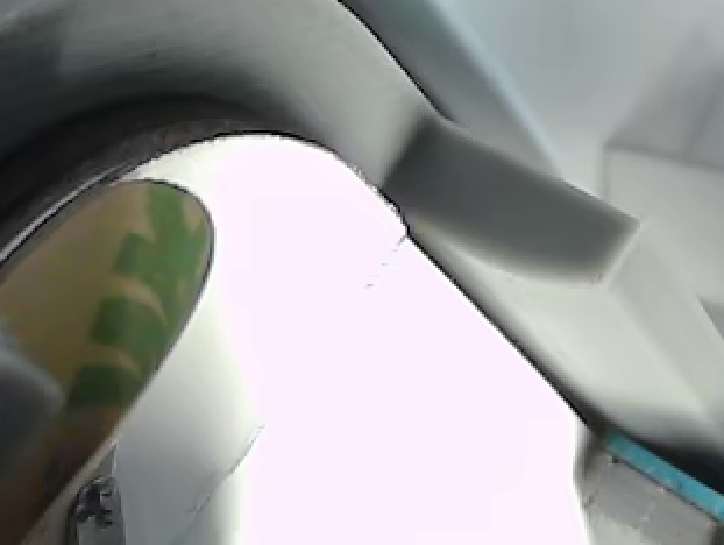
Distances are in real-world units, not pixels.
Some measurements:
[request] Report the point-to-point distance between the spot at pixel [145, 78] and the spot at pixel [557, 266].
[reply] 0.035 m
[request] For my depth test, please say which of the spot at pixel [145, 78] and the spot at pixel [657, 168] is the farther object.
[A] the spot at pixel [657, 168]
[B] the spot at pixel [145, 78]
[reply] A
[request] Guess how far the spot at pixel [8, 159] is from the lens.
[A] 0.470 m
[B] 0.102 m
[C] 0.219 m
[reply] B
